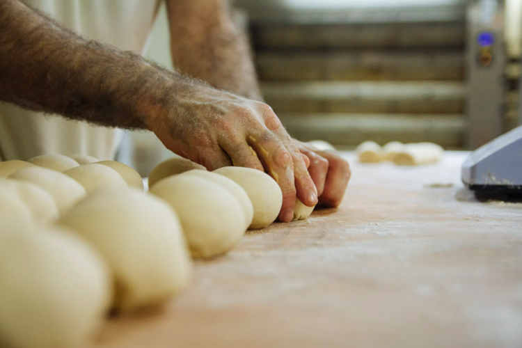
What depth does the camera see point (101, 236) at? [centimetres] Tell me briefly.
Close to 46.7 cm.
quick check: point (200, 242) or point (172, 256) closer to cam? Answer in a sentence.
Point (172, 256) is nearer the lens.
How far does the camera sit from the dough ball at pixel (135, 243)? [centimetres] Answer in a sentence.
I'd estimate 46.5 cm.
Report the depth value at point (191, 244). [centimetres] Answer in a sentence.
That's 54.6 cm.
